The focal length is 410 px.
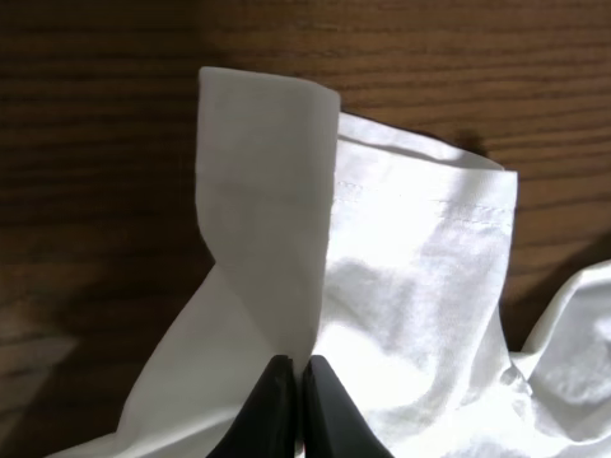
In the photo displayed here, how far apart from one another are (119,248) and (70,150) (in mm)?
29

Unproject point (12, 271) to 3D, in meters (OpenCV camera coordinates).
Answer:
(-0.078, 0.011, 0.108)

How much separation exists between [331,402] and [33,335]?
9.1cm

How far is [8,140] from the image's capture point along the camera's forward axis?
10.3 centimetres

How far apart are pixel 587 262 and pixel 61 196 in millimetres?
213

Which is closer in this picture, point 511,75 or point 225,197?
point 225,197

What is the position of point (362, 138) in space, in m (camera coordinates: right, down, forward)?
(0.019, -0.030, 0.138)

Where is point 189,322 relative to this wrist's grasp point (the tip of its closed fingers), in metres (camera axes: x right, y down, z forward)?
(-0.033, -0.005, 0.031)

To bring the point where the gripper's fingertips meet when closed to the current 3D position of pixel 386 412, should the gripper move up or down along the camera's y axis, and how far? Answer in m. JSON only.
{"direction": "down", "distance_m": 0.034}

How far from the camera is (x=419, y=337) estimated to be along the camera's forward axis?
0.504 feet

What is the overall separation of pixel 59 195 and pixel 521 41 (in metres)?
0.166

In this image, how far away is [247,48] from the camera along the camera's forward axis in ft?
0.395

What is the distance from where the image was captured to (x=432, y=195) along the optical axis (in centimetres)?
14.9

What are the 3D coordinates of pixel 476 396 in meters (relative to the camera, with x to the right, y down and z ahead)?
(0.069, 0.067, 0.166)

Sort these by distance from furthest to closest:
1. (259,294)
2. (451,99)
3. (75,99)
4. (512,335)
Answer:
1. (512,335)
2. (451,99)
3. (259,294)
4. (75,99)

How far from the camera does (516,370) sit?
173 millimetres

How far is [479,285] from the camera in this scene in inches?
6.35

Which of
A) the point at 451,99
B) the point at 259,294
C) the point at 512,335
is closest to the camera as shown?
the point at 259,294

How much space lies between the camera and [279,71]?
0.125 m

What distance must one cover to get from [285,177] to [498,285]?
0.327 feet

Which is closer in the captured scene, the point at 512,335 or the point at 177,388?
the point at 177,388

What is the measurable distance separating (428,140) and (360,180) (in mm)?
30

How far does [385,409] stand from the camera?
152 millimetres

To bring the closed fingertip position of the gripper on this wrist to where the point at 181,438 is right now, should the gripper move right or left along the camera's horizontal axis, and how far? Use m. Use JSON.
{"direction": "left", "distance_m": 0.036}

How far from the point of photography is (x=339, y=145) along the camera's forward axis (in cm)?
13.5

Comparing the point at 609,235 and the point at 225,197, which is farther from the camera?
the point at 609,235

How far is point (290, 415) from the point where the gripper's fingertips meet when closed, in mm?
21
